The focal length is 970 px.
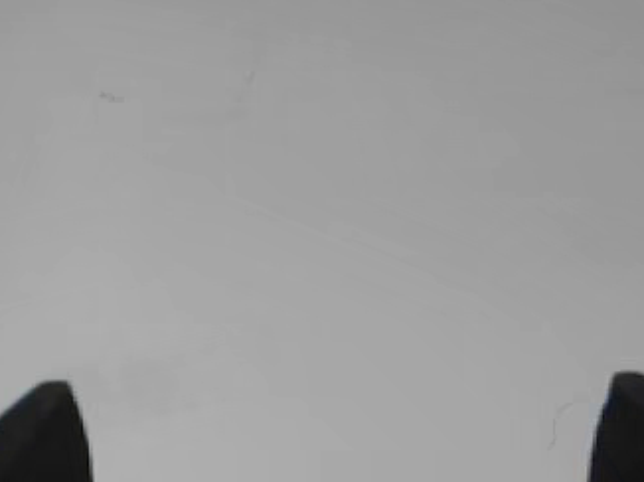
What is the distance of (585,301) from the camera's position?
390 mm

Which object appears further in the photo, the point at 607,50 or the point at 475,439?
the point at 607,50

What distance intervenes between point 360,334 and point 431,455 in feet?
0.189

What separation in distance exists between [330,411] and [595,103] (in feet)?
0.672

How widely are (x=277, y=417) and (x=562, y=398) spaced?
108 mm

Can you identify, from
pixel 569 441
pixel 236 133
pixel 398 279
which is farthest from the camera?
pixel 236 133

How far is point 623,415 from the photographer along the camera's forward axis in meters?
0.107

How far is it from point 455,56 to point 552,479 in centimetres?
22.4

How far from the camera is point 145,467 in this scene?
353mm

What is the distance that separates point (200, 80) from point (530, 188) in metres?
0.168

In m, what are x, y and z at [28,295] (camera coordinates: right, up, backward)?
(-0.119, -0.022, -0.401)

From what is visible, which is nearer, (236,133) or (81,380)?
(81,380)

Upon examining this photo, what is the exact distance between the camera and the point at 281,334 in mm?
385

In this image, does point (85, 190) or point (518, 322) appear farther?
point (85, 190)

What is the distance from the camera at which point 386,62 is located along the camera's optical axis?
480 mm

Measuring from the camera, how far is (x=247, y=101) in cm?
46.6

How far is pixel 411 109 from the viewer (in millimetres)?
460

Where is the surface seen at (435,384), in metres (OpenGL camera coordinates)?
(0.044, -0.055, -0.370)

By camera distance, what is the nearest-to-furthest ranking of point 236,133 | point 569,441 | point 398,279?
point 569,441, point 398,279, point 236,133

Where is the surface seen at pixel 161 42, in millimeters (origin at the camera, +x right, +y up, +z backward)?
(-81, 100, -493)

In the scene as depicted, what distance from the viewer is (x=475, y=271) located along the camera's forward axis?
402 millimetres

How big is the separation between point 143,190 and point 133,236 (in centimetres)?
2.6

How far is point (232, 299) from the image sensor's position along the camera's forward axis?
1.300ft
